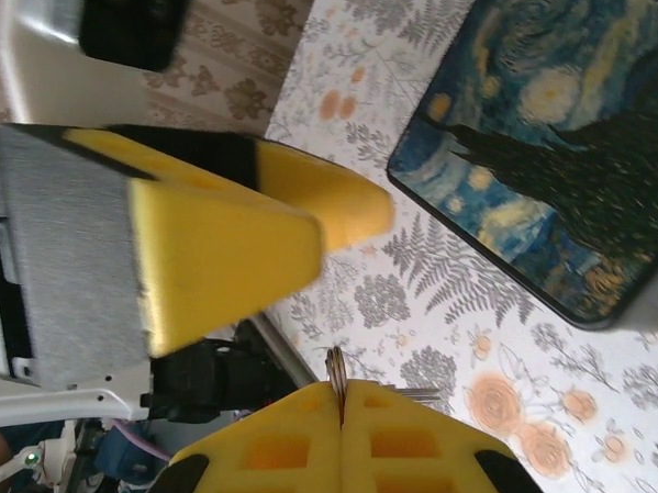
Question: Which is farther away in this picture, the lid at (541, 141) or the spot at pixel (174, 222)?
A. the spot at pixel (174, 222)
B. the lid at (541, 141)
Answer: B

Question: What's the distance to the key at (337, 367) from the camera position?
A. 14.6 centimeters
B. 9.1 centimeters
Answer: B

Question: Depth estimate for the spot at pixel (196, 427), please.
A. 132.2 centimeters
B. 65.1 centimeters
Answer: B

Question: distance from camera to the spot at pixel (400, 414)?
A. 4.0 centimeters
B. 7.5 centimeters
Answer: B

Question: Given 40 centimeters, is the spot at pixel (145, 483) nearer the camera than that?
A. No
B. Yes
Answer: A

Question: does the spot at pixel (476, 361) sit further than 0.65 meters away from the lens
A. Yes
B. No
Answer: B

